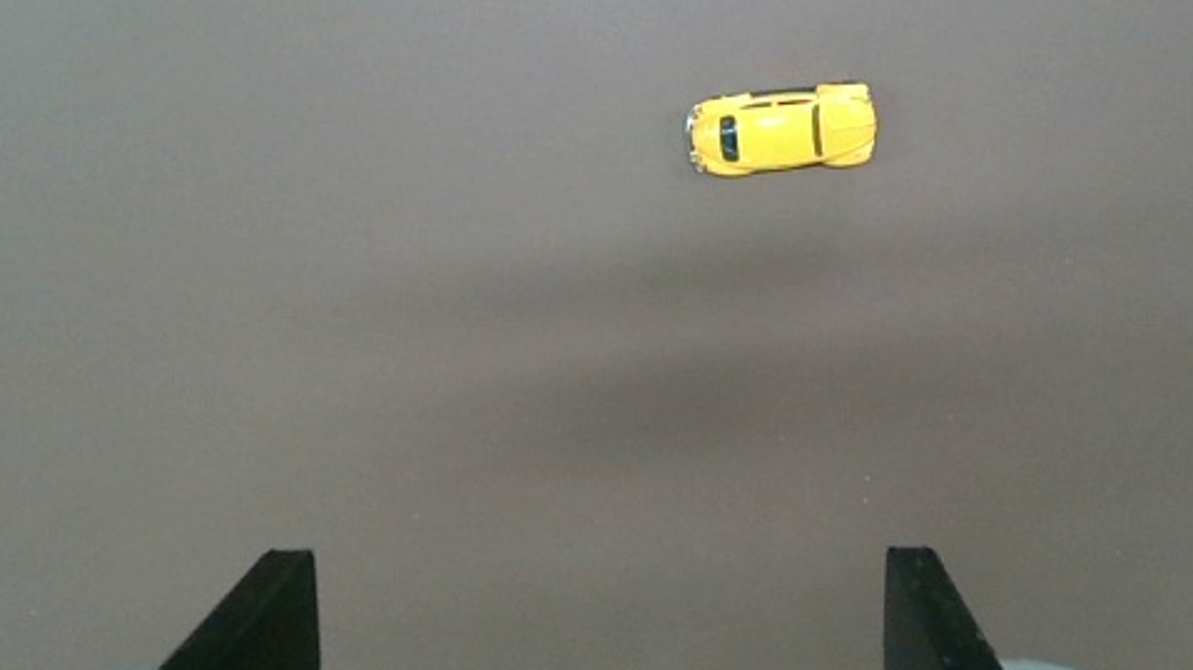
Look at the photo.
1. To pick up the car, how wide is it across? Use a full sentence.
In reality, the car is 4.4 cm wide.
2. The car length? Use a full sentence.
At full length, the car measures close to 10.8 cm.
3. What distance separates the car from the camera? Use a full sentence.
In camera coordinates, the car has a depth of 54.7 cm.
